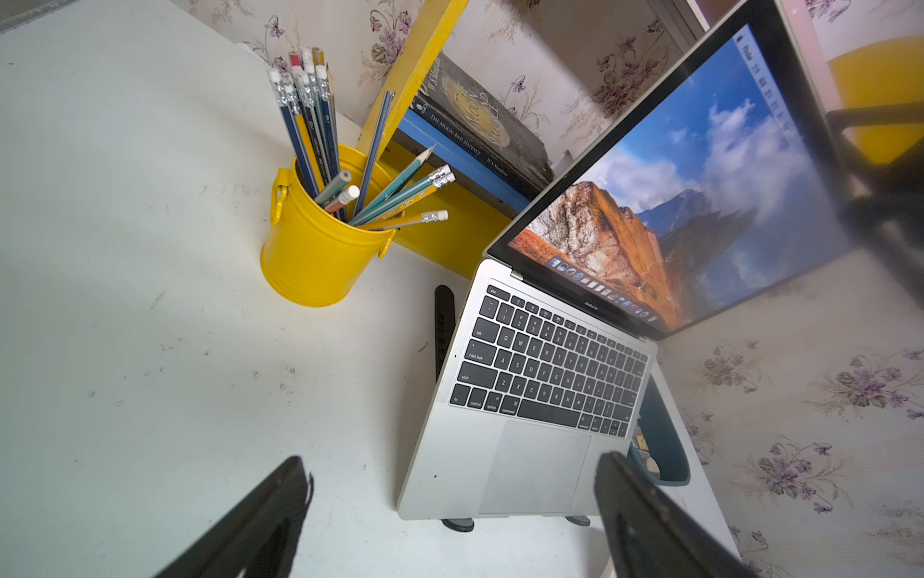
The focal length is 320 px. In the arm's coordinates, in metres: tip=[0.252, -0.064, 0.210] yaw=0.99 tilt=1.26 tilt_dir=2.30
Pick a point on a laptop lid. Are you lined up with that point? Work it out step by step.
Laptop lid: pixel (688, 215)
Spot straight below the gripper: (270, 529)
Gap right in the image ≈ 0.200 m
Gap up in the image ≈ 0.197 m
Image right, in the arm's axes = (cos(yaw), sin(yaw)) = (cos(0.99), sin(0.99)) = (0.549, 0.836)
Image up, in the arm's axes = (-sin(yaw), cos(yaw)) = (-0.836, 0.549)
Move = gap right × image right + gap up × image up = 0.200 × (0.549, 0.836) + 0.197 × (-0.836, 0.549) = (-0.055, 0.275) m
Target = tip + move = (0.252, -0.064) + (-0.055, 0.275) = (0.197, 0.211) m
Distance to move = √((-0.055)² + 0.275²) = 0.280 m
Lined up (within 0.02 m)? 0.280 ≥ 0.02, so no
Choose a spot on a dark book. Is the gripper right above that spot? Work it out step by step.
Dark book: pixel (454, 103)
Spot straight below the gripper: (270, 529)
Gap right in the image ≈ 0.031 m
Gap up in the image ≈ 0.365 m
Image right, in the arm's axes = (cos(yaw), sin(yaw)) = (cos(0.99), sin(0.99)) = (0.549, 0.836)
Image up, in the arm's axes = (-sin(yaw), cos(yaw)) = (-0.836, 0.549)
Move = gap right × image right + gap up × image up = 0.031 × (0.549, 0.836) + 0.365 × (-0.836, 0.549) = (-0.288, 0.226) m
Target = tip + move = (0.252, -0.064) + (-0.288, 0.226) = (-0.036, 0.162) m
Distance to move = √((-0.288)² + 0.226²) = 0.366 m
Lined up (within 0.02 m)? 0.366 ≥ 0.02, so no
